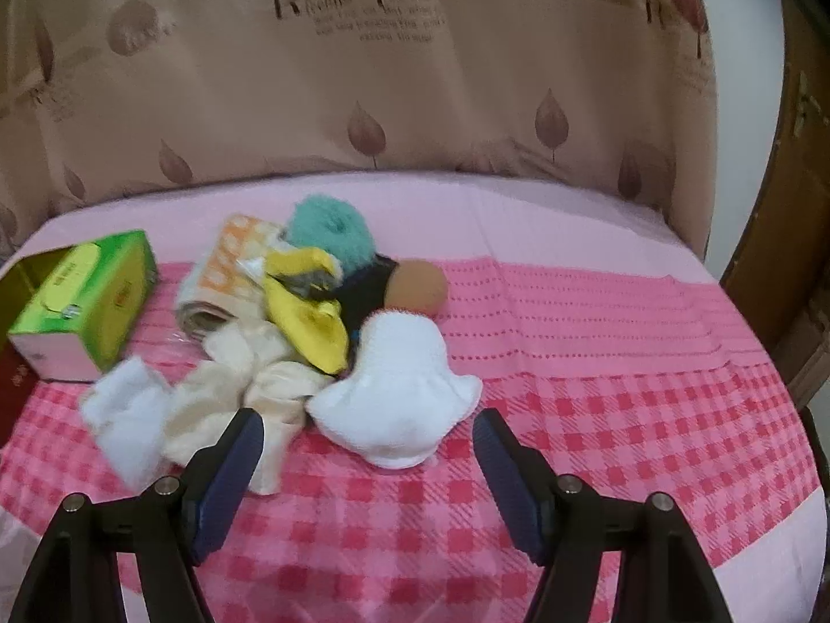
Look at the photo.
Operator: Which vertical edge of the frame is not the closest one to the towel @ (x=216, y=292), right or left?
Robot: right
Operator: Would turning the camera left swing it toward or away from the towel @ (x=216, y=292)?
Robot: toward
